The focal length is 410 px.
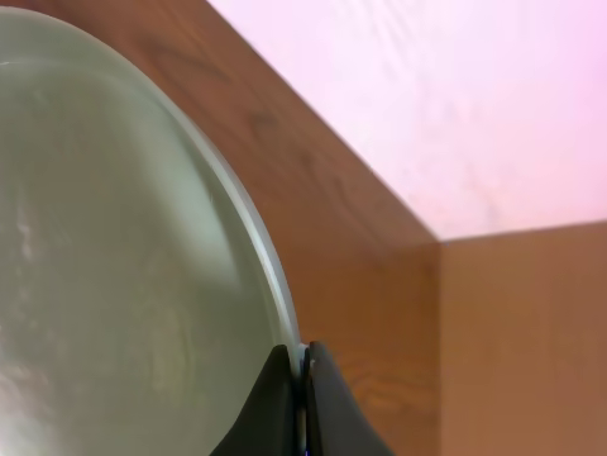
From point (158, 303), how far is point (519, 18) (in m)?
0.443

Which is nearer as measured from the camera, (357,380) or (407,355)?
(357,380)

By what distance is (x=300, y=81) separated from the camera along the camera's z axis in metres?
0.513

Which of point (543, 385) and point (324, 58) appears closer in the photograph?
point (324, 58)

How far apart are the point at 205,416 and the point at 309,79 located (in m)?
0.457

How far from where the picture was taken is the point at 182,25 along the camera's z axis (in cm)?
39.2

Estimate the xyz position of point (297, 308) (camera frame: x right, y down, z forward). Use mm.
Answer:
(-7, 91, 466)

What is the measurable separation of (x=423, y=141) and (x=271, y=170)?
247 mm

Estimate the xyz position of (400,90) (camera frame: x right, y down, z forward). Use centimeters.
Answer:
(11.8, -16.9, 50.7)

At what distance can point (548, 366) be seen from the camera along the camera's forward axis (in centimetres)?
65.6

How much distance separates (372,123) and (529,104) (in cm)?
19.0

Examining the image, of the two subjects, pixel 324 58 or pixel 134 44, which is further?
pixel 324 58

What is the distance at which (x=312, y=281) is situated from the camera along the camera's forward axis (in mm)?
495

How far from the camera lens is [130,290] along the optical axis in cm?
12.1

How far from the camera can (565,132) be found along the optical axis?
0.537 metres

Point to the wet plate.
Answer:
(77, 253)

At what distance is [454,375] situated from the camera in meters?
0.728

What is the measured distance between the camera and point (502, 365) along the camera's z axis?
0.693 m
